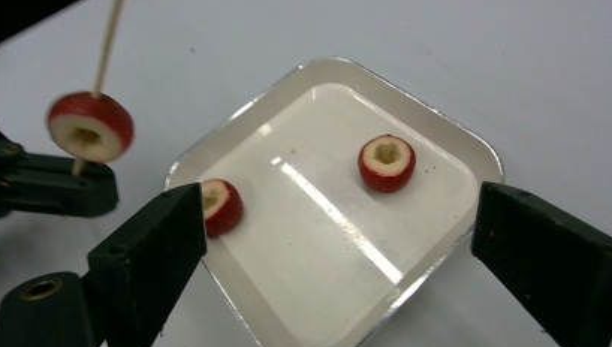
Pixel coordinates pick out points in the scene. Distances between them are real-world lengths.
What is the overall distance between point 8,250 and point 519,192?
299 mm

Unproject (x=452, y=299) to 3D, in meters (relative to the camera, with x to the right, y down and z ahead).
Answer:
(0.068, 0.059, 0.150)

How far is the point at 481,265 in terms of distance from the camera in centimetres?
15.5

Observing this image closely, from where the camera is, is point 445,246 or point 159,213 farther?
point 445,246

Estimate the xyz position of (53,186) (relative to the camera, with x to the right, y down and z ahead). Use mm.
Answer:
(-111, 6, 143)

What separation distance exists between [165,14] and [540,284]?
1.279ft

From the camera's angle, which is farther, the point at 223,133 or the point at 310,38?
the point at 310,38

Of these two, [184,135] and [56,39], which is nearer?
[184,135]

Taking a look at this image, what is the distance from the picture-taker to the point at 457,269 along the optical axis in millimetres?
156

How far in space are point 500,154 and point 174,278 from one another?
179 millimetres

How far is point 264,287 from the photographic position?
0.170 meters

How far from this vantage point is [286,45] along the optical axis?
0.894 ft

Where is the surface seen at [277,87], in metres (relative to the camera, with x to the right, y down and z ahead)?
(-0.019, -0.059, 0.223)

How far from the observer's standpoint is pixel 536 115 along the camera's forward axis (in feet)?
0.619

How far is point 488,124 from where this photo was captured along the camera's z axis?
192mm

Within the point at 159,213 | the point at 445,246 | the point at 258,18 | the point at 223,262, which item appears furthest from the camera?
the point at 258,18

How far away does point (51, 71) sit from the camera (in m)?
0.332

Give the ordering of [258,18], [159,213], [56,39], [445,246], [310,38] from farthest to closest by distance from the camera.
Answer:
[56,39] > [258,18] > [310,38] > [445,246] > [159,213]

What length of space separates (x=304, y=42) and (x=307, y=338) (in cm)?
22.0

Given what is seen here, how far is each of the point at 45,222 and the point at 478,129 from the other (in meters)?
0.296

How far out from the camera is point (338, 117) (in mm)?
217

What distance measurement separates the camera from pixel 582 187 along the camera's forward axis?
0.163 meters

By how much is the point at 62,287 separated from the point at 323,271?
0.413 ft
